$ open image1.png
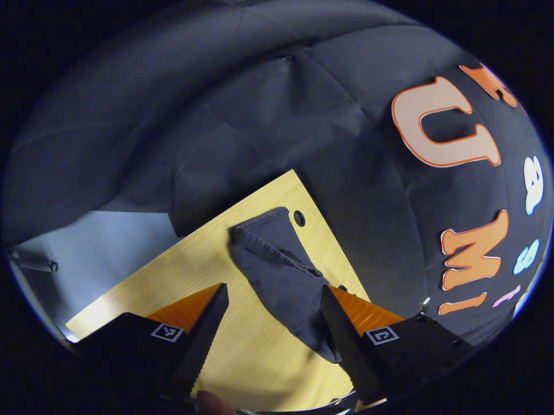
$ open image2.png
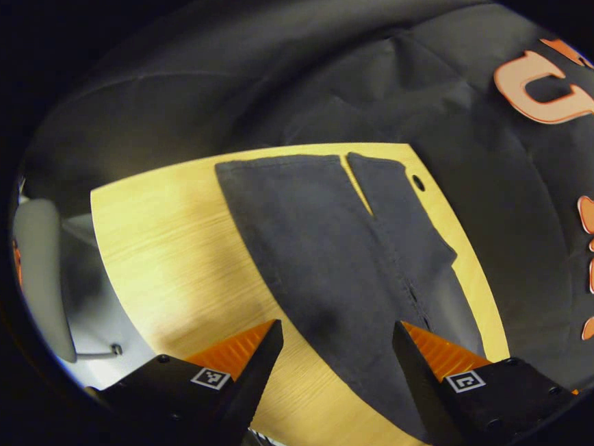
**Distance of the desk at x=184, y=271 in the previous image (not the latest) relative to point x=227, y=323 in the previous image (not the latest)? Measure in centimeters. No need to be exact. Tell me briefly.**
That's roughly 14 centimeters.

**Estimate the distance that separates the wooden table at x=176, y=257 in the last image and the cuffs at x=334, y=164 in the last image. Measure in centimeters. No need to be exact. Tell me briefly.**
Around 30 centimeters.

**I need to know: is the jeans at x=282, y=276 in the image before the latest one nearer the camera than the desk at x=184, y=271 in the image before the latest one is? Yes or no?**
no

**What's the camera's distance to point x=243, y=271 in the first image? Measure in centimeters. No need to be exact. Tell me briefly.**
That's 35 centimeters.

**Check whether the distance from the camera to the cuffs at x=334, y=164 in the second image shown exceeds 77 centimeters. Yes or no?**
no

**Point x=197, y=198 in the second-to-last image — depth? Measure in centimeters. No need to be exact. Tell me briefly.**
Estimated at 82 centimeters.

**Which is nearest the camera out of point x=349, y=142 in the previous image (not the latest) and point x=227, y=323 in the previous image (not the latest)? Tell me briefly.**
The closer one is point x=227, y=323 in the previous image (not the latest).

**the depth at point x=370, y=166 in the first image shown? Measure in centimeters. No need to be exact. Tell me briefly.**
Maybe 56 centimeters.

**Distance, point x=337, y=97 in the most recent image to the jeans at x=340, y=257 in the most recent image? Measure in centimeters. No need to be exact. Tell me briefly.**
That's roughly 70 centimeters.

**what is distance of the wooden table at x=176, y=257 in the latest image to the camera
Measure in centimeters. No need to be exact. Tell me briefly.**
Looks like 19 centimeters.

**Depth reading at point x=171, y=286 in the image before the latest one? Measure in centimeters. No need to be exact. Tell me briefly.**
Estimated at 23 centimeters.

